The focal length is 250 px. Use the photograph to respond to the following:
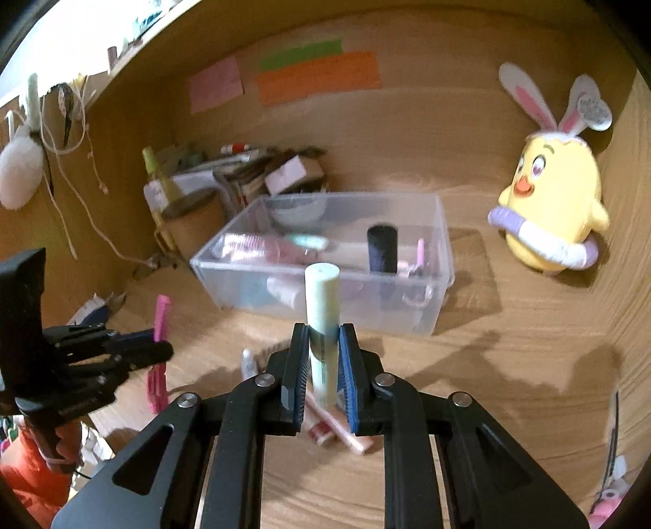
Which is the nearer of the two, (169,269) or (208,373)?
(208,373)

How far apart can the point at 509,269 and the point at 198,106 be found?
616 millimetres

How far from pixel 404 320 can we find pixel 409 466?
0.578 feet

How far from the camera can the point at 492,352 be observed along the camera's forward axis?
18.3 centimetres

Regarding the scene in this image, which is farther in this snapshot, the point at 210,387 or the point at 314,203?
the point at 314,203

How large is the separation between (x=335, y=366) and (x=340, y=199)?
9.61 inches

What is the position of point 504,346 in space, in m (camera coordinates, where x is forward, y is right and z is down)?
(0.183, 0.173, 0.072)

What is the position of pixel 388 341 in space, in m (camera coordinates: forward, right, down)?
(0.222, 0.063, 0.066)

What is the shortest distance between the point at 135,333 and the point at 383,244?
0.220 meters

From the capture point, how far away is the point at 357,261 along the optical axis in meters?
0.324

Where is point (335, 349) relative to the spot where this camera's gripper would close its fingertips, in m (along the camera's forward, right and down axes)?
(-0.010, 0.006, 0.002)

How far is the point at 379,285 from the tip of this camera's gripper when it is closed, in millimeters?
79

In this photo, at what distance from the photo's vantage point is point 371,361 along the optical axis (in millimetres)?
92

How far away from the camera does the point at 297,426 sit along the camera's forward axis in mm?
66

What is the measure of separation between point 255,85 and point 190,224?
0.271m

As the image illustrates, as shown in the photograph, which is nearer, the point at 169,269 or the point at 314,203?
the point at 314,203

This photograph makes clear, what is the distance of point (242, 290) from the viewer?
0.259 m

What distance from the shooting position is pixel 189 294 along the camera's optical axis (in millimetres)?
336

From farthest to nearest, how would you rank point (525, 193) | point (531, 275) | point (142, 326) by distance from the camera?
point (142, 326) > point (531, 275) > point (525, 193)

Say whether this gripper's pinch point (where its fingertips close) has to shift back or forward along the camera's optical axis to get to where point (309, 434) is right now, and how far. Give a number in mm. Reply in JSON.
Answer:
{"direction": "forward", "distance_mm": 36}

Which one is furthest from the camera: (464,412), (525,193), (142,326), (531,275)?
(142,326)

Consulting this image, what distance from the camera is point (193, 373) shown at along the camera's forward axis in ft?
0.740

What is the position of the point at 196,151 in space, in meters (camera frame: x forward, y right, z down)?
(0.469, -0.278, -0.266)

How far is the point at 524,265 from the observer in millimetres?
252

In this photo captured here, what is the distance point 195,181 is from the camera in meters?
0.340

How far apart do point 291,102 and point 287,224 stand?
0.209 metres

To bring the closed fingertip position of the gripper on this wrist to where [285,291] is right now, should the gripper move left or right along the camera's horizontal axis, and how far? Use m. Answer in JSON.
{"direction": "left", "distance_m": 0.035}
